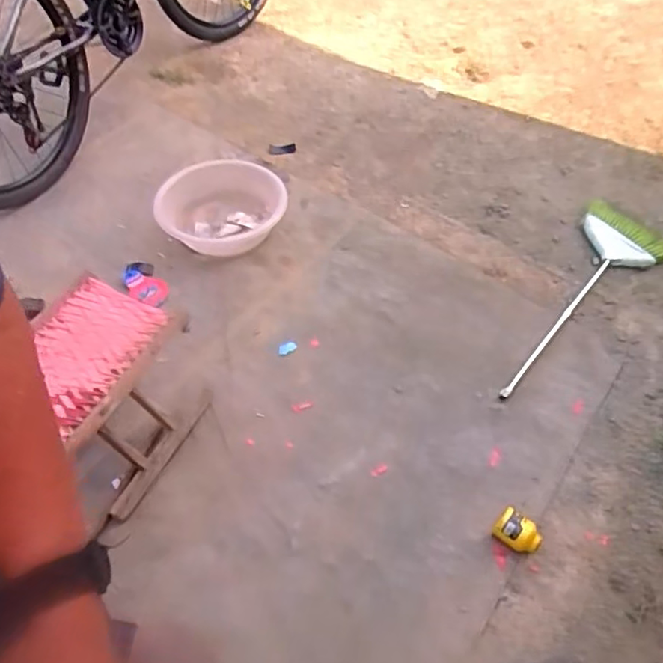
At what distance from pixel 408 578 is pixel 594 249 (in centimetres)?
99.1

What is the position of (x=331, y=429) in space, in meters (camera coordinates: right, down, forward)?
(0.002, 0.212, 1.288)

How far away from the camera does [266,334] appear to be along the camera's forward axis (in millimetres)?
1445

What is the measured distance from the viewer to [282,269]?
1549 millimetres

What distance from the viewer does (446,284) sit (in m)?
1.548

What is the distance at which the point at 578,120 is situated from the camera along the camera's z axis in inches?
77.44

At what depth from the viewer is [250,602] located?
3.657 feet

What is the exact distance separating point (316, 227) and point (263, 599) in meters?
0.956

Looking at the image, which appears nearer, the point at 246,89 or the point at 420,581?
the point at 420,581

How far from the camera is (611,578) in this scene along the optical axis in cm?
109.4

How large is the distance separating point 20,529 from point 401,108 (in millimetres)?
1931

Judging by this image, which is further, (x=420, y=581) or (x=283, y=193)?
(x=283, y=193)

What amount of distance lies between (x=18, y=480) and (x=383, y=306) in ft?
4.095

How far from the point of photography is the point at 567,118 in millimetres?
1955

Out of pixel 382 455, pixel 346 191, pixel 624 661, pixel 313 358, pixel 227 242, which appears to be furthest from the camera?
pixel 346 191

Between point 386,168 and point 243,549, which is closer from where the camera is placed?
point 243,549

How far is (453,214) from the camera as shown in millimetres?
1702

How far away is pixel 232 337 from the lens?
1442 mm

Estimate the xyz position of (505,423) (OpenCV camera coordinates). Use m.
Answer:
(0.378, 0.201, 1.277)

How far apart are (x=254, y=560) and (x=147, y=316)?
0.505m

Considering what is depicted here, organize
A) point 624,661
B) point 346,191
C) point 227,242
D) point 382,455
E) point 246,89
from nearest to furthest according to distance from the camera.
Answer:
1. point 624,661
2. point 382,455
3. point 227,242
4. point 346,191
5. point 246,89

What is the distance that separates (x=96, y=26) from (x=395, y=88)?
96.1cm

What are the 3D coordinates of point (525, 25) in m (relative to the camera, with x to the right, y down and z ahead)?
(0.759, -1.194, 2.289)
